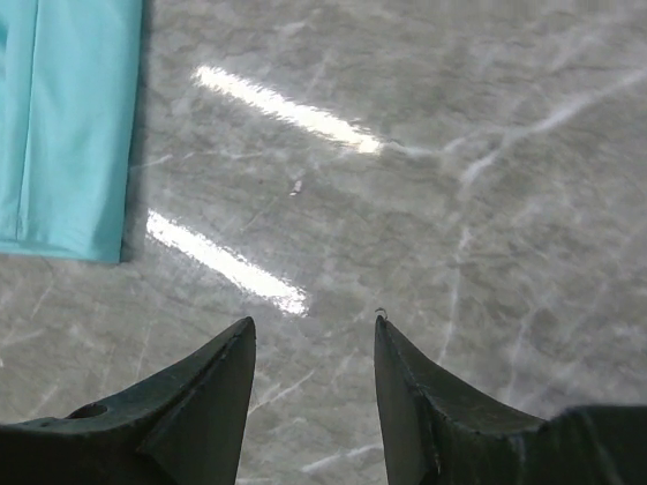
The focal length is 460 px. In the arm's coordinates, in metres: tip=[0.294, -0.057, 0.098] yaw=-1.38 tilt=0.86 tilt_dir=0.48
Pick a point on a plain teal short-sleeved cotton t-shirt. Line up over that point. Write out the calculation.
Plain teal short-sleeved cotton t-shirt: at (44, 69)
Spot straight below the gripper: (375, 301)
Gap right in the picture ≈ -0.219 m
Gap up in the picture ≈ 0.141 m
Picture right, in the arm's axes = (cos(yaw), sin(yaw)) = (cos(-1.38), sin(-1.38)) = (0.190, -0.982)
Picture up, in the arm's axes = (-sin(yaw), cos(yaw)) = (0.982, 0.190)
Move = gap right × picture right + gap up × picture up = -0.219 × (0.190, -0.982) + 0.141 × (0.982, 0.190) = (0.097, 0.242) m
Goal = tip + move = (0.294, -0.057) + (0.097, 0.242) = (0.391, 0.185) m
Length of the move = √(0.097² + 0.242²) = 0.261 m
Lined up before the move (within 0.02 m)? 0.261 ≥ 0.02, so no
